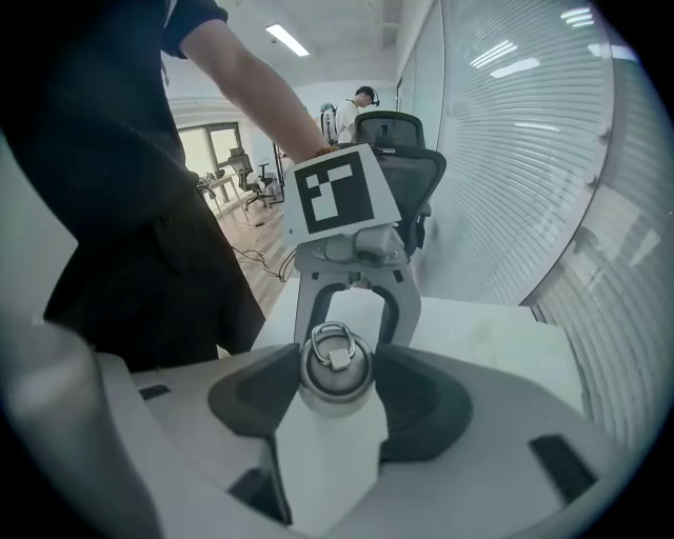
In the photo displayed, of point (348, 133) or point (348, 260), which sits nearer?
point (348, 260)

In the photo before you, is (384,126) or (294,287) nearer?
(294,287)

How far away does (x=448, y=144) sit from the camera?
0.747m

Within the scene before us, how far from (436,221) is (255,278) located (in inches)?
69.41

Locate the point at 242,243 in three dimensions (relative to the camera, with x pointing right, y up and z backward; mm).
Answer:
(-1368, 329, -2120)

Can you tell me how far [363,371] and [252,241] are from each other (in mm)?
2427

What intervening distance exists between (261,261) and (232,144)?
3.495 metres

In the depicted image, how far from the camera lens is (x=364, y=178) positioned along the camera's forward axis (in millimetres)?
103

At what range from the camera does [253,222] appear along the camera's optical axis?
2.582m

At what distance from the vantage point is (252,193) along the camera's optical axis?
3.244m

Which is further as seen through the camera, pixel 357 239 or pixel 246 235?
pixel 246 235

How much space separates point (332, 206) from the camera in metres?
0.111

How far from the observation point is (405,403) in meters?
0.071

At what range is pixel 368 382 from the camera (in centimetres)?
10.1

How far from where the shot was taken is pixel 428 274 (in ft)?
3.485

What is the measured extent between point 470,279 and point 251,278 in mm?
1844

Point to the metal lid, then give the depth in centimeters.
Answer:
(336, 363), 10.2 centimeters

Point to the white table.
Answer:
[496,337]

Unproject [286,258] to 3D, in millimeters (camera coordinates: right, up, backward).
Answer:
(-576, 90, -1811)
